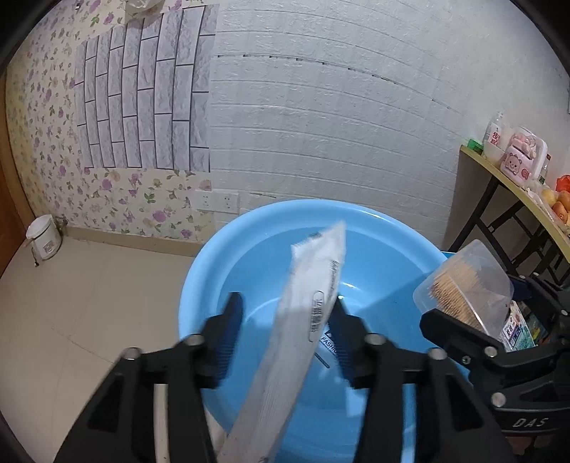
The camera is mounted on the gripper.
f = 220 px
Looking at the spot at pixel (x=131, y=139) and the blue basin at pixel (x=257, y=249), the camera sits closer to the blue basin at pixel (x=257, y=249).
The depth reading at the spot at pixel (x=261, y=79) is 50.3 cm.
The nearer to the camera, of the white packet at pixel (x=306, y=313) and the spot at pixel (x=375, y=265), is the white packet at pixel (x=306, y=313).
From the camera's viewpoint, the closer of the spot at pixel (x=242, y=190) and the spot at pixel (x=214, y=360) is the spot at pixel (x=214, y=360).
